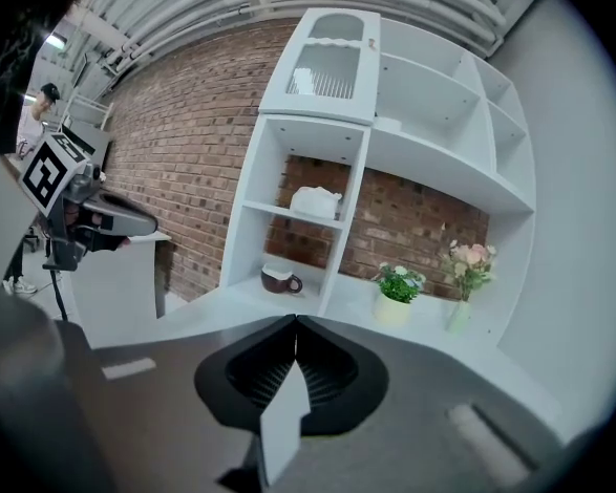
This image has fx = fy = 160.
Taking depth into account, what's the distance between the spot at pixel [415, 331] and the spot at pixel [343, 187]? Straight line: 586 mm.
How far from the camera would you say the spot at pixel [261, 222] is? The depth is 514 mm.
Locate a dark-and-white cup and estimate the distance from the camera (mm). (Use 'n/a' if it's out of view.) [277, 279], 434 mm
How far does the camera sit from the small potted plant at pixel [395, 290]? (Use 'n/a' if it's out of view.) Somewhere near 468 mm.
